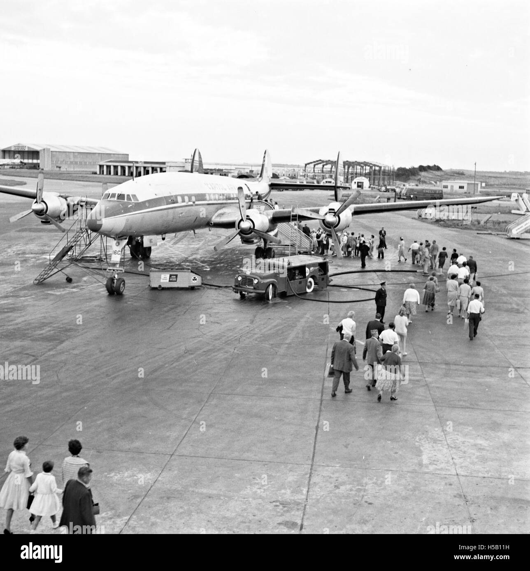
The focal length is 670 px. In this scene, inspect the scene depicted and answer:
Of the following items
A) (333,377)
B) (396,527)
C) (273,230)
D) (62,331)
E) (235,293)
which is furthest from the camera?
(273,230)

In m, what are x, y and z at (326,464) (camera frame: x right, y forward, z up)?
(1.09, 11.98, -3.20)

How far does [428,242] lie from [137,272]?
49.1ft

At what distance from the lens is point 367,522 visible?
9914mm

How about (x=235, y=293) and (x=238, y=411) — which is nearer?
(x=238, y=411)

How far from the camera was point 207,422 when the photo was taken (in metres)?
14.0

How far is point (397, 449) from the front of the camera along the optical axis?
41.5 feet

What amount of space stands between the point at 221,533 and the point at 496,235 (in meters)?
51.0

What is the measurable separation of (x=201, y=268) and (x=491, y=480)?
83.9ft

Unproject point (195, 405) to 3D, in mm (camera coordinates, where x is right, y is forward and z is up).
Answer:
(-1551, 15023, -2692)

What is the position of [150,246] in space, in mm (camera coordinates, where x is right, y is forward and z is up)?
(-6449, 37938, 2196)

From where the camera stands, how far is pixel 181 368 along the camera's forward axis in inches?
707

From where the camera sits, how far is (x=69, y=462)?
9.84 meters

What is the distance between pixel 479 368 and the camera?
18.3 metres

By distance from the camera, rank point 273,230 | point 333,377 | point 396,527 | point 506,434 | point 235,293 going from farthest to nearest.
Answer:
1. point 273,230
2. point 235,293
3. point 333,377
4. point 506,434
5. point 396,527

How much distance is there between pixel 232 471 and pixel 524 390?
8350mm

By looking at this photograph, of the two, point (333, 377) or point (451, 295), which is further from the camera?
point (451, 295)

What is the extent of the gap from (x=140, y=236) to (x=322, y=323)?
15.6 m

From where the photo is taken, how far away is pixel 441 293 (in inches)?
1164

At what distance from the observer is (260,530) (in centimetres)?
966

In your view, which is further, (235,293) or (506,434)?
(235,293)

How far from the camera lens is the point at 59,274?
1316 inches

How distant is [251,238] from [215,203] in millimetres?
3399
